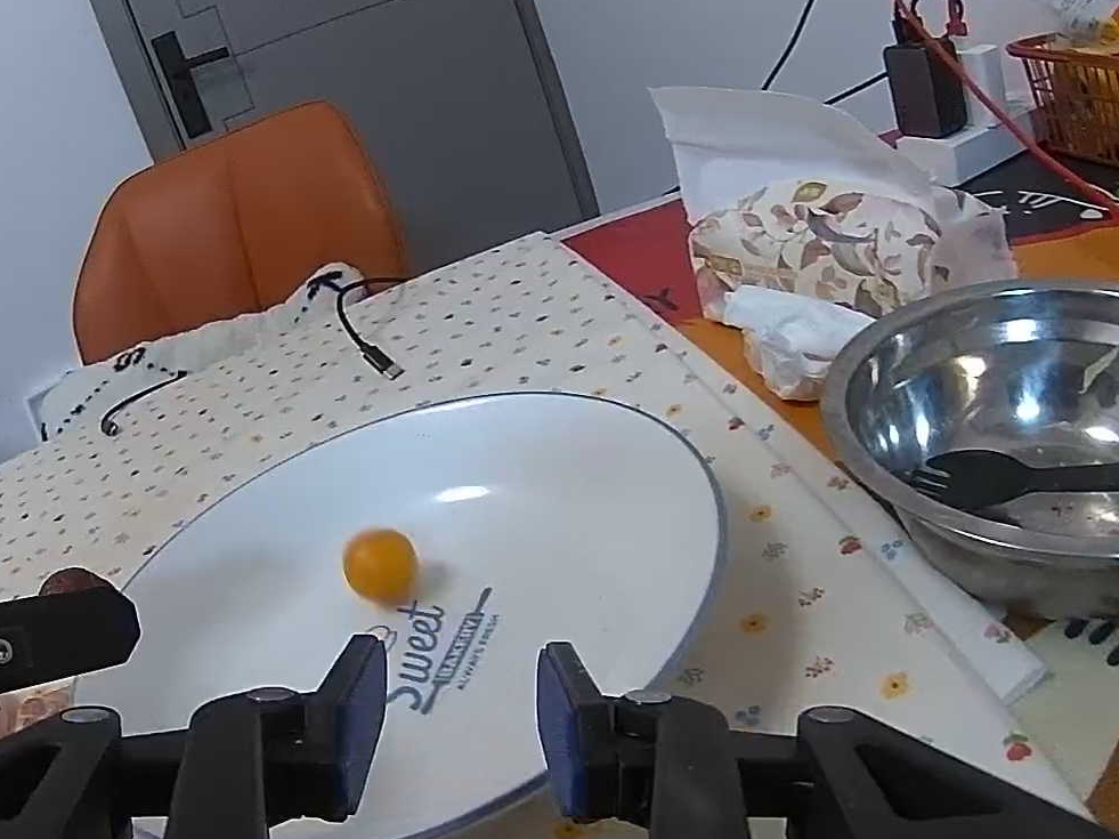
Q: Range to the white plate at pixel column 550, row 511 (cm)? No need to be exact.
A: approximately 29 cm
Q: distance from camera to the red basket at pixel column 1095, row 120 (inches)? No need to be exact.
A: approximately 17 in
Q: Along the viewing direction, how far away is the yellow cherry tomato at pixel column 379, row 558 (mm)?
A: approximately 285 mm
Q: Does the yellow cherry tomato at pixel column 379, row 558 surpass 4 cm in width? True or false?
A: false
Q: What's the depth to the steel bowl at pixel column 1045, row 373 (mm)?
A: approximately 232 mm
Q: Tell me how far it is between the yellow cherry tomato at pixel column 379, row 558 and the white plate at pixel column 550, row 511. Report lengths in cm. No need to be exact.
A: approximately 6 cm
